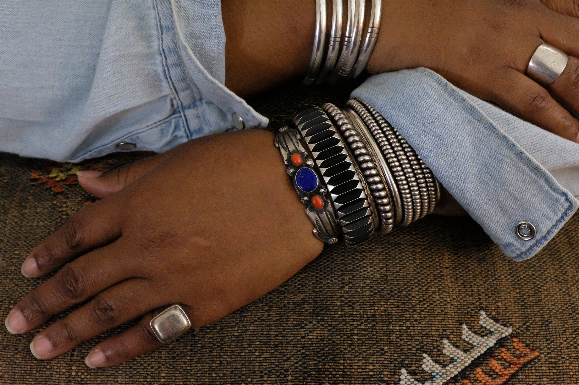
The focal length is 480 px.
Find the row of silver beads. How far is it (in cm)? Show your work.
Location: (365, 167)
Edge pixels: (333, 104), (392, 227)
Size in the image = √((392 − 333)² + (227 − 104)²) = 136 px
Physical size ≈ 6.9 cm
Distance from the camera = focal length × physical size / size in the image = 480 × 6.9 / 136 = 24.4 cm
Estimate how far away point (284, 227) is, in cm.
24.3
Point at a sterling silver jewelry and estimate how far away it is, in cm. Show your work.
Location: (339, 175)
Edge pixels: (308, 108), (367, 239)
Size in the image = √((367 − 308)² + (239 − 108)²) = 144 px
Physical size ≈ 7.2 cm
Distance from the camera = focal length × physical size / size in the image = 480 × 7.2 / 144 = 24.0 cm
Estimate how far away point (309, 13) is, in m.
0.26
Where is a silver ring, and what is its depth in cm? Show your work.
Location: (546, 64)
Edge pixels: (534, 80), (559, 49)
Size in the image = √((559 − 534)² + (80 − 49)²) = 40 px
Physical size ≈ 2.2 cm
Distance from the camera = focal length × physical size / size in the image = 480 × 2.2 / 40 = 26.4 cm
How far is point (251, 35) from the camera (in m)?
0.26
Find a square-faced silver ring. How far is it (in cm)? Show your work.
Location: (170, 323)
Edge pixels: (154, 334), (186, 314)
Size in the image = √((186 − 154)² + (334 − 314)²) = 38 px
Physical size ≈ 1.8 cm
Distance from the camera = focal length × physical size / size in the image = 480 × 1.8 / 38 = 22.7 cm
